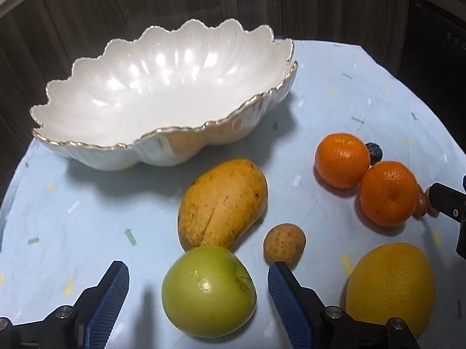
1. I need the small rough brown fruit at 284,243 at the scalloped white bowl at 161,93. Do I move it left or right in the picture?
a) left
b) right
a) left
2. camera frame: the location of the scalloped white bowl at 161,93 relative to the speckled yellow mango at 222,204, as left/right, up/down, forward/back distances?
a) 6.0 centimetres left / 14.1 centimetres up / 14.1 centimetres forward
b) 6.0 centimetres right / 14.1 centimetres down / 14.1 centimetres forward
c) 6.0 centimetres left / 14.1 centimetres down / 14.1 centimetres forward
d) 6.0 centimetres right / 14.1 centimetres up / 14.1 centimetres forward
a) 6.0 centimetres left / 14.1 centimetres up / 14.1 centimetres forward
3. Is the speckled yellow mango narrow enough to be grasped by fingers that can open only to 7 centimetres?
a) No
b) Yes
b) Yes
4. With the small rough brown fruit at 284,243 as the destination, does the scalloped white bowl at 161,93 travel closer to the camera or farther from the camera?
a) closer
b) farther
a) closer
